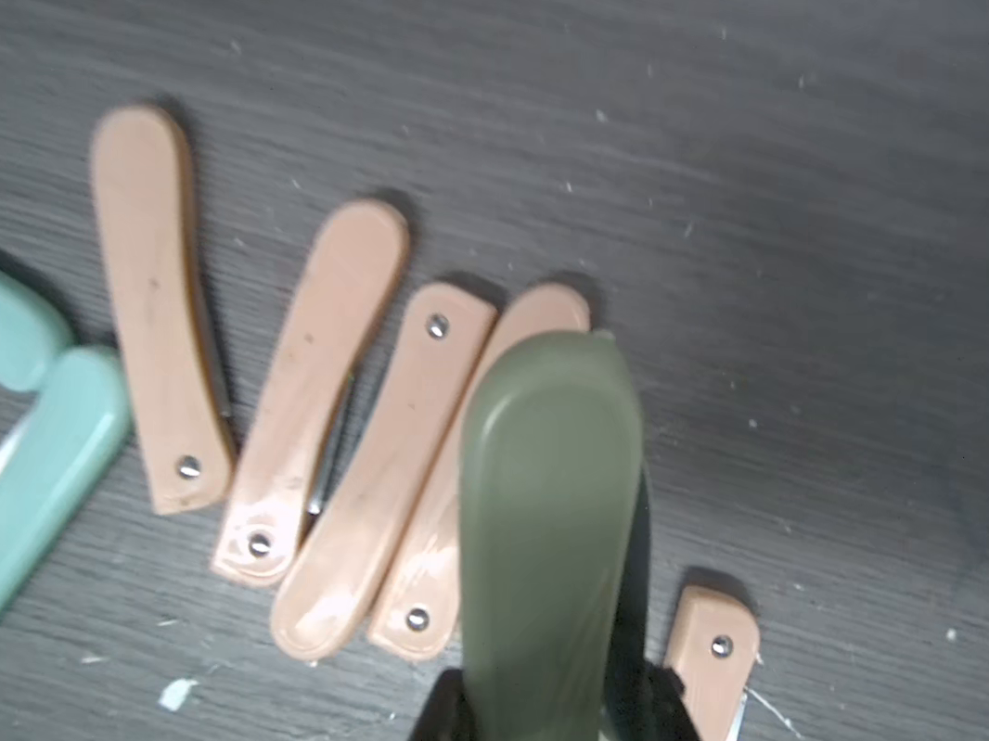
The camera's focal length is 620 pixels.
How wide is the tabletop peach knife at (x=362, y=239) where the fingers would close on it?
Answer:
approx. 1.9 cm
